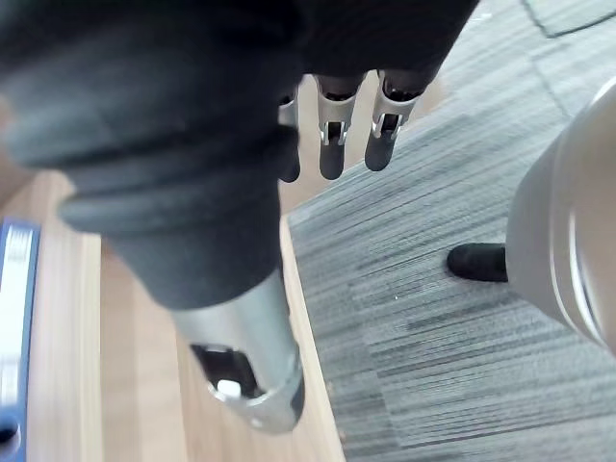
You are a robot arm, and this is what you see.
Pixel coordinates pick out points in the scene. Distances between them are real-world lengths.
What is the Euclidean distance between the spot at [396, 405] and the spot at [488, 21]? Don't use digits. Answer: Eight hundred twenty-four millimetres
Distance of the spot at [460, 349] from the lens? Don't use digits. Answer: Five hundred fifteen millimetres
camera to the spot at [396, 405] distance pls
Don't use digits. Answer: Five hundred forty-five millimetres
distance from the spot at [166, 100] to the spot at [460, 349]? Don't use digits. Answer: Six hundred one millimetres
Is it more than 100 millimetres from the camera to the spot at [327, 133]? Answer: Yep
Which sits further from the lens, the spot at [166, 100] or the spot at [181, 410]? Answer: The spot at [181, 410]
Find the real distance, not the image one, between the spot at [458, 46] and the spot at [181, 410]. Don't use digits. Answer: One thousand thirty-three millimetres
